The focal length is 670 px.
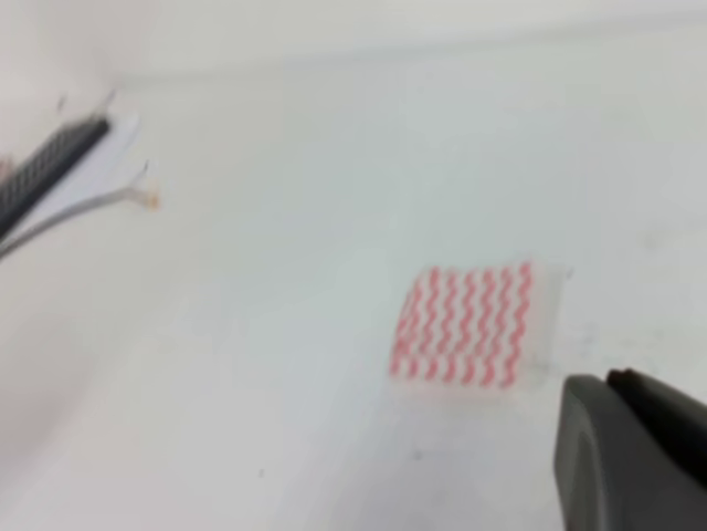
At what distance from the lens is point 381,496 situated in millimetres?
435

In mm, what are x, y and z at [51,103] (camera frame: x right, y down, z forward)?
(-520, -325, 1215)

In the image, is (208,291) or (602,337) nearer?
(602,337)

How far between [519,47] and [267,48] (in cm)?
34.8

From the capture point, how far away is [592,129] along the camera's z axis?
0.61m

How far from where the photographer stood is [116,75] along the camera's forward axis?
3.659 ft

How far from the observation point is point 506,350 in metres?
0.47

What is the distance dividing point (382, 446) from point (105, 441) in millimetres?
252

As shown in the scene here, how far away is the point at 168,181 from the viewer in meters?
0.84

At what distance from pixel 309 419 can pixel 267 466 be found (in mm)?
45

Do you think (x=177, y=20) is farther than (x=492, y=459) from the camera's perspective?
Yes

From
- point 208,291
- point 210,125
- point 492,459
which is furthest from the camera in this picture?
point 210,125

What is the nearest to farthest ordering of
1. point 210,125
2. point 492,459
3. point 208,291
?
point 492,459
point 208,291
point 210,125

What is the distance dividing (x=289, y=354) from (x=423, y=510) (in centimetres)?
18.5

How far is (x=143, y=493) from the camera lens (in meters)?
0.51

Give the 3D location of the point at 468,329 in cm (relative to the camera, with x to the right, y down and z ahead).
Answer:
(9.4, 3.2, 49.7)

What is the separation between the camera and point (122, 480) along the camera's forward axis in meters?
0.53

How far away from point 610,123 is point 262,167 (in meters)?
0.37

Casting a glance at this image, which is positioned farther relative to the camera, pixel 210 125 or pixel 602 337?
pixel 210 125

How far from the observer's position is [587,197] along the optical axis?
21.67 inches

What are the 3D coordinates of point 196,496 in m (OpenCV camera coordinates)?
(-0.106, 0.153, 0.491)

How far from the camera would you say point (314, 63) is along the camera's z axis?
2.961 feet

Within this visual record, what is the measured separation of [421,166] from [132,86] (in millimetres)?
647
